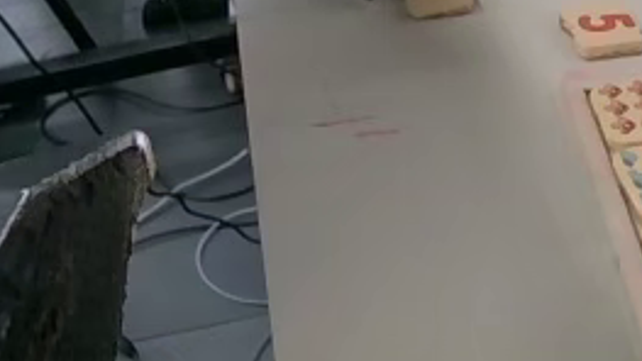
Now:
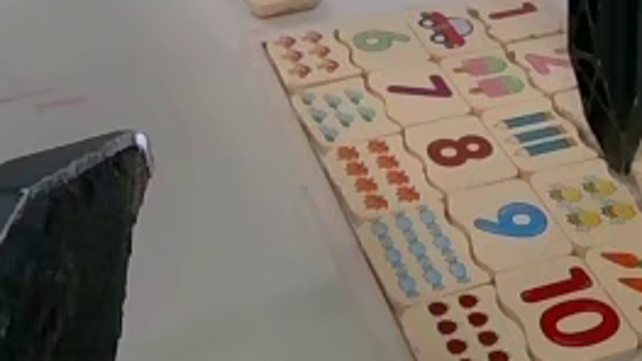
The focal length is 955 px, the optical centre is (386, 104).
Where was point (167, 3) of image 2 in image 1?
[492, 37]
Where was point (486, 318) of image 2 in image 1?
out of view
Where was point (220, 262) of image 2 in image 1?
[520, 333]
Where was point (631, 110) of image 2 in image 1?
out of view
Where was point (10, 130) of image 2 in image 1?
[329, 159]
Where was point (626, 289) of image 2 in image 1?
out of view
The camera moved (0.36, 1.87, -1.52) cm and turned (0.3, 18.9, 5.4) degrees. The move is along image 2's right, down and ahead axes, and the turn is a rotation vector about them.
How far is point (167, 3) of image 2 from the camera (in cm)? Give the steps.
In image 1: (492, 37)
Lens distortion: small
Corrected for the turn = (492, 37) rotated by (-0.3, -18.9, -5.4) degrees = (167, 46)
Shift in y = 46 - 3 = 43 px
Pixels from centre = 46 - 104 = -58 px
Depth = (focal length * move down - pixels from centre * move ahead) / shift = (955 * 1.87 - (-58) * (-1.52)) / 43 = (1785.85 - 88.16) / 43 = 1697.69 / 43 = 39.5 cm
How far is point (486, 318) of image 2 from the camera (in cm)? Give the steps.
In image 1: out of view, so can't triangulate
Depth by eye: about 25.1 cm
